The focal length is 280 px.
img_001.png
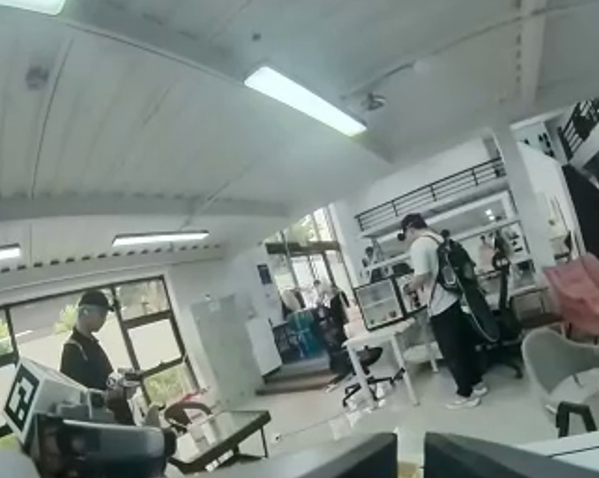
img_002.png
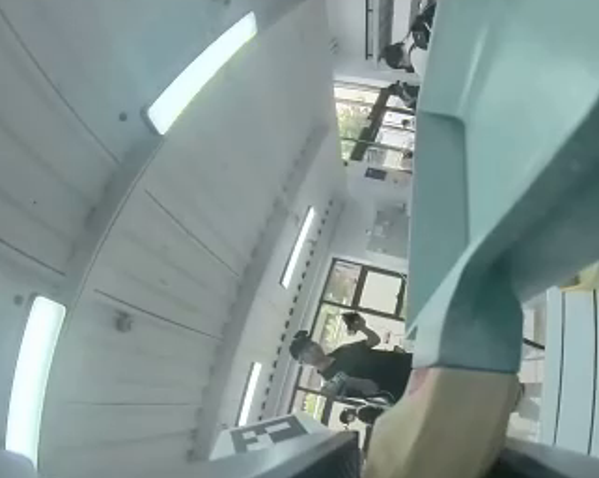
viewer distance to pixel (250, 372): 3.1 meters.
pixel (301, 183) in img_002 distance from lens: 4.0 meters.
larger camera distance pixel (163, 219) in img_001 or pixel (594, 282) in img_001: Pixel (163, 219) in img_001.
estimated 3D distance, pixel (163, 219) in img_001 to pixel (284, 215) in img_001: 1.8 meters.
